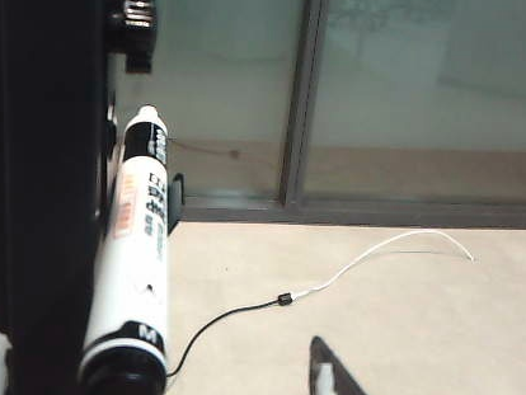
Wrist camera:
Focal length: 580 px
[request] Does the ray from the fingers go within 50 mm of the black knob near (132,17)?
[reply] Yes
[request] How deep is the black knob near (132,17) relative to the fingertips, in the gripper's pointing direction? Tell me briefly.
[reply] 58 mm ahead.
